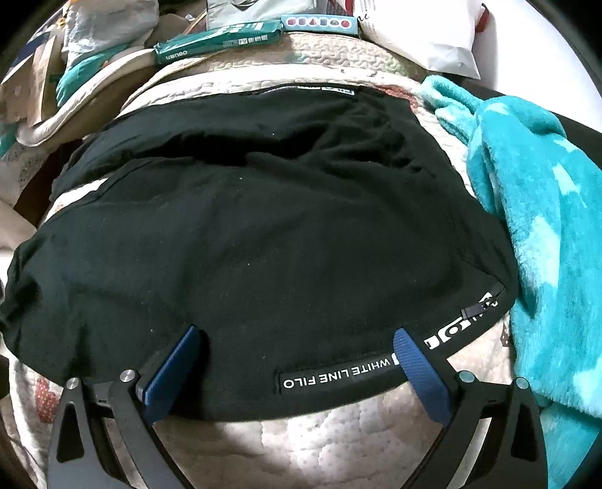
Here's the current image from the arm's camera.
If I'm looking through this camera, how far away is the black pants at (263, 211) in cm? Leave out the unit.
14.8
The quilt at (320, 444) and the surface at (129, 102): which one is nearer to the camera?
quilt at (320, 444)
If I'm looking through this camera, how far away is the surface at (233, 268) in cm? Leave out the unit.
12.5
Can you tell how far the surface at (417, 277) is from the camera in cm? Leave out the unit.
12.6
What distance is the surface at (118, 299) from the camera at in cm? Leave out the unit.
10.8
In this image, is the surface at (374, 274) over 20 cm away from the camera? Write 1 for yes and 0 for no.
0
